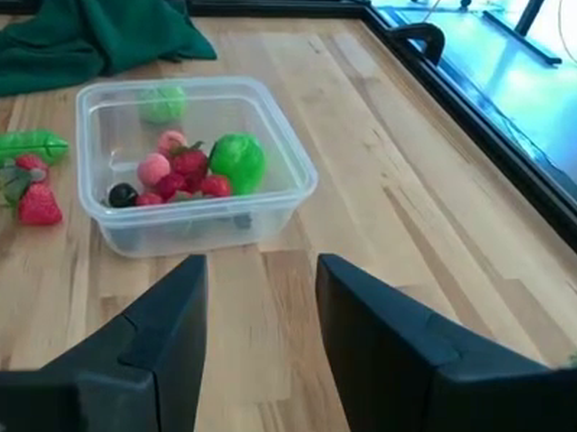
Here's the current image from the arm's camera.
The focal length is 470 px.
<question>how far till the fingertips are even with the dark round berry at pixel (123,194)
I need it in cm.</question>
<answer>25.2</answer>
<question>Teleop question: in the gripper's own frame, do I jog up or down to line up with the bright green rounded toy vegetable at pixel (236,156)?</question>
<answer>down</answer>
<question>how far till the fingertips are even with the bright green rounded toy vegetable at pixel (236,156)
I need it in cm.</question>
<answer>27.4</answer>
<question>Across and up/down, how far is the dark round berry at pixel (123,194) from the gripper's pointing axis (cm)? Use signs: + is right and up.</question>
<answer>-9.1, -7.5</answer>
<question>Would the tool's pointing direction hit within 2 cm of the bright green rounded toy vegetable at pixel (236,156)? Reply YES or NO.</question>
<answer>NO.</answer>
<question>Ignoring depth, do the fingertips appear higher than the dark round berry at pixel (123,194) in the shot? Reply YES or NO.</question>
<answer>NO.</answer>
